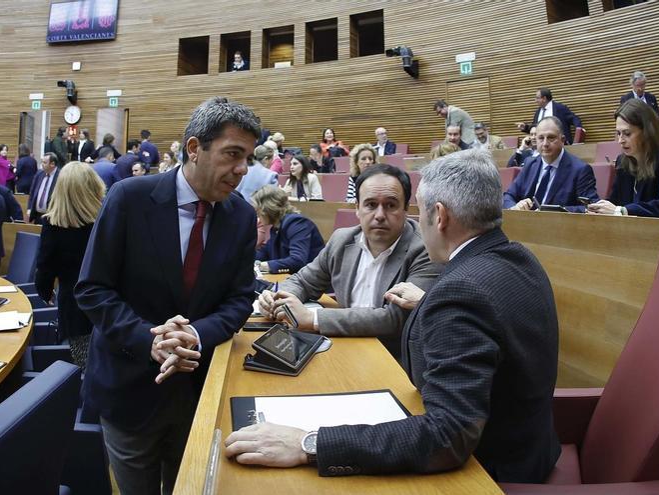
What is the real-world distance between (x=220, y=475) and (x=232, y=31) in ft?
39.9

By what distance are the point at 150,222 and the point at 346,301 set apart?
847 millimetres

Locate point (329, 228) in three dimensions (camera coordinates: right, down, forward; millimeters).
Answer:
(3, -167, 4516)

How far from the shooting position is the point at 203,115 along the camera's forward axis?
1.36m

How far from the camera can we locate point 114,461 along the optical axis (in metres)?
1.48

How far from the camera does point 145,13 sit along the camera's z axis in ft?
40.1

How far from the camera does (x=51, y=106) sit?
42.2 ft

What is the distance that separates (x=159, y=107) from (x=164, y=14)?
86.8 inches

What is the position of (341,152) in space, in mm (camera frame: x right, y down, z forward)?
(207, -1586, 8572)

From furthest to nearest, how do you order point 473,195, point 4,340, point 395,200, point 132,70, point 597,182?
point 132,70 > point 597,182 > point 4,340 > point 395,200 > point 473,195

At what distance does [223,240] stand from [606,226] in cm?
148

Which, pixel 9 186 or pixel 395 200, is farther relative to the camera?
pixel 9 186

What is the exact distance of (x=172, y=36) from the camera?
12.0 meters

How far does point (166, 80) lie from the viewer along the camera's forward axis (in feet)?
39.2

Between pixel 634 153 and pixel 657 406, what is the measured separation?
2.13 metres

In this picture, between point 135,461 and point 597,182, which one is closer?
point 135,461

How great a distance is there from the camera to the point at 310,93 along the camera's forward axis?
10669 mm

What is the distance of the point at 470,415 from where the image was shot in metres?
0.86

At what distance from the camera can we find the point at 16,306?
2828mm

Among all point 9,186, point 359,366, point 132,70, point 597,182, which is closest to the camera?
point 359,366

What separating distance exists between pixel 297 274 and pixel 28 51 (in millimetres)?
14336

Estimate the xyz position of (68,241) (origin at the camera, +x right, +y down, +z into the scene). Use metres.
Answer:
(-1.34, -0.03, 2.63)

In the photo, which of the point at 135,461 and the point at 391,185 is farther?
the point at 391,185
